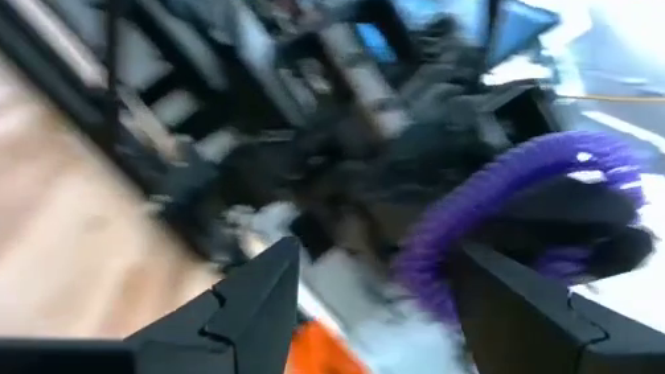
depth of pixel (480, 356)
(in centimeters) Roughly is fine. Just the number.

9

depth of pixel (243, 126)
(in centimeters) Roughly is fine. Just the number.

95

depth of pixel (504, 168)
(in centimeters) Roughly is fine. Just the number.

11

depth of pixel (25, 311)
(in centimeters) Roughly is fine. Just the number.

31

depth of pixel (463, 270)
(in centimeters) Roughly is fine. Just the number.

10

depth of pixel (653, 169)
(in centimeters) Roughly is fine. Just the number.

327

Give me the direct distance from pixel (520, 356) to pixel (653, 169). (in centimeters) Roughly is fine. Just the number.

403

